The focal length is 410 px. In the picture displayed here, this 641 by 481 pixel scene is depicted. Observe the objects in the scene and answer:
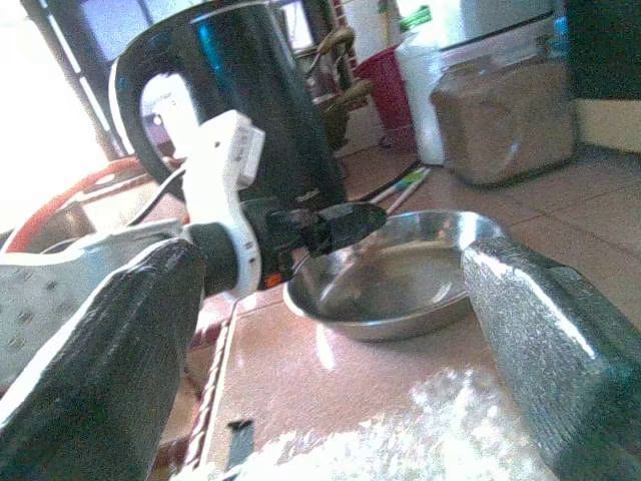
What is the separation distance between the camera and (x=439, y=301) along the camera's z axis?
0.910 ft

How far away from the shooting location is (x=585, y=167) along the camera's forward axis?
15.34 inches

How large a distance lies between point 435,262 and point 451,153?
196mm

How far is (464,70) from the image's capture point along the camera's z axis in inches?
15.62

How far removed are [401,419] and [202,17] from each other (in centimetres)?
39.3

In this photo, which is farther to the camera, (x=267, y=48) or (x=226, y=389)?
(x=267, y=48)

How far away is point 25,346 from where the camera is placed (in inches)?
6.96

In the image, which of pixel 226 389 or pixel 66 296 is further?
pixel 226 389

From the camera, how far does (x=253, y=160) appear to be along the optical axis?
0.26m

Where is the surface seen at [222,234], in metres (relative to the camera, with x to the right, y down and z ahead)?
(-0.057, 0.000, 0.235)

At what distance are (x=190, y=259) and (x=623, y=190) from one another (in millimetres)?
368

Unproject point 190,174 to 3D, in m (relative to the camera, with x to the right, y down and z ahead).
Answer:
(-0.086, -0.040, 0.268)

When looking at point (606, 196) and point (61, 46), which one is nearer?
point (606, 196)

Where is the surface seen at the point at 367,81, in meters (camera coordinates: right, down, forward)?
(0.064, -0.206, 0.538)

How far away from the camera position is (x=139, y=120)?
1.416ft

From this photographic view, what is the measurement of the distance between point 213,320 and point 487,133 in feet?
1.05

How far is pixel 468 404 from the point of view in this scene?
0.15 m

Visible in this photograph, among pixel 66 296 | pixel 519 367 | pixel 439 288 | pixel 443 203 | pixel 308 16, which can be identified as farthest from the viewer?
pixel 308 16

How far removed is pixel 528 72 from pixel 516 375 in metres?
0.37

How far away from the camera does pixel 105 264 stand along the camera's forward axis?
20.1cm

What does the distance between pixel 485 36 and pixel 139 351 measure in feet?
1.42

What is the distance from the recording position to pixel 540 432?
7.0cm

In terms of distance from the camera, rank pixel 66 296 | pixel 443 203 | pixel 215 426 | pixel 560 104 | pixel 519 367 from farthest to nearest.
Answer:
pixel 443 203, pixel 560 104, pixel 215 426, pixel 66 296, pixel 519 367
